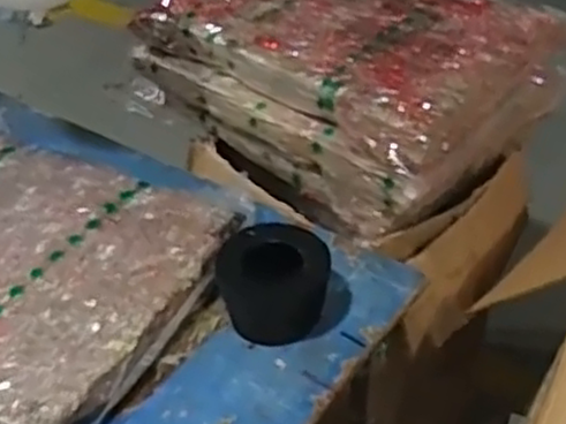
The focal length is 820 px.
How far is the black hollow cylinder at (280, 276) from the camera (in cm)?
87.5
